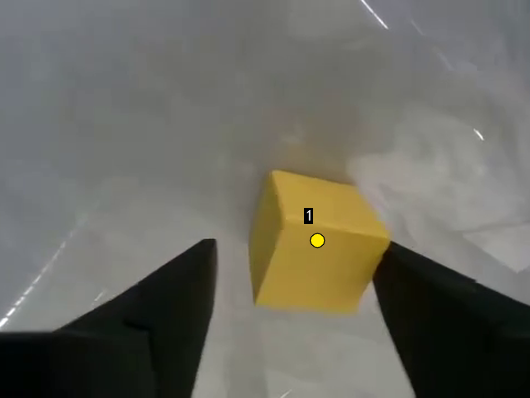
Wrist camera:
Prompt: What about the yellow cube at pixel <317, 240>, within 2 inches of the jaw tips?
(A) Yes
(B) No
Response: (A) Yes

